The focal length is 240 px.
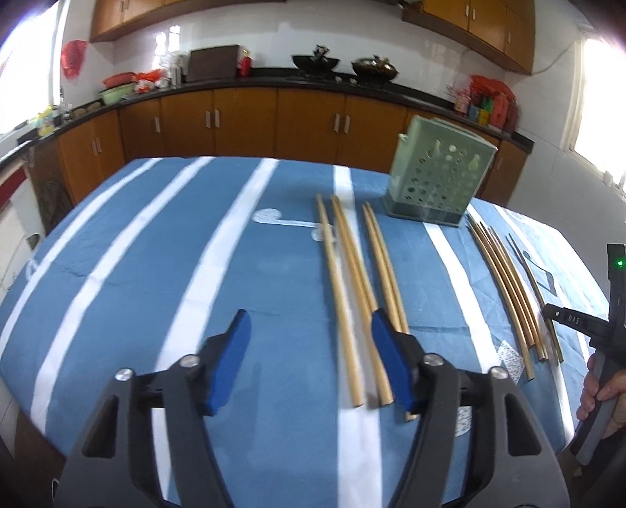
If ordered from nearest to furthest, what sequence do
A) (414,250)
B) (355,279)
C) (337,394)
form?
(337,394)
(355,279)
(414,250)

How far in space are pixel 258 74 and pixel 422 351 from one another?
1919mm

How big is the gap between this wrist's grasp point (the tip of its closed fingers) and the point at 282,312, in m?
0.060

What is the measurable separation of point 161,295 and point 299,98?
1.279 meters

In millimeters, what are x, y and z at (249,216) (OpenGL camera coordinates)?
(-75, 46, -275)

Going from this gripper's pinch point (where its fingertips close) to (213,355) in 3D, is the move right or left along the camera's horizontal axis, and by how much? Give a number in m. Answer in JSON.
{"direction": "left", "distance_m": 0.035}

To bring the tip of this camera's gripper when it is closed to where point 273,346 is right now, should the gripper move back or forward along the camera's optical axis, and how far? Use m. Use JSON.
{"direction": "forward", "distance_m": 0.031}

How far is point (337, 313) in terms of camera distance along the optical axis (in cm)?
18.8

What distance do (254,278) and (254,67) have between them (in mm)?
1853

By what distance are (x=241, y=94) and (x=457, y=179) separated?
1.255 m

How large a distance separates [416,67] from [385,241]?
1927mm

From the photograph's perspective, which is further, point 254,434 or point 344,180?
point 344,180

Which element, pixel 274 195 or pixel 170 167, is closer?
pixel 274 195

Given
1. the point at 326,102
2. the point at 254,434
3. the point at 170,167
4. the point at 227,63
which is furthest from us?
the point at 227,63

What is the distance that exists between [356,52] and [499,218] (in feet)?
5.468

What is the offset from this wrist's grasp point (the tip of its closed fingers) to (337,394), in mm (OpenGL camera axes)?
(17, -57, -9)

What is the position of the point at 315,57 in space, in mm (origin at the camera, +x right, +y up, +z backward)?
(18, 1130, -1027)

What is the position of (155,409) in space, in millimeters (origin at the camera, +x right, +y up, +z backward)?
(-102, -101, -107)

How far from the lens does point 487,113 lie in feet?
4.200

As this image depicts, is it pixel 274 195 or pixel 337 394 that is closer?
pixel 337 394

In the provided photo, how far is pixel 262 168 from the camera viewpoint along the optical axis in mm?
381

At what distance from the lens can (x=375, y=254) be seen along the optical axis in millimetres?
247

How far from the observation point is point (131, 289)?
6.83 inches

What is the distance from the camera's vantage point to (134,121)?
3.485 feet

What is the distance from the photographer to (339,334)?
0.175 meters

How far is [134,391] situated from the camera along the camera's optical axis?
0.167 feet

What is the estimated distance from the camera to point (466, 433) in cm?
11.3
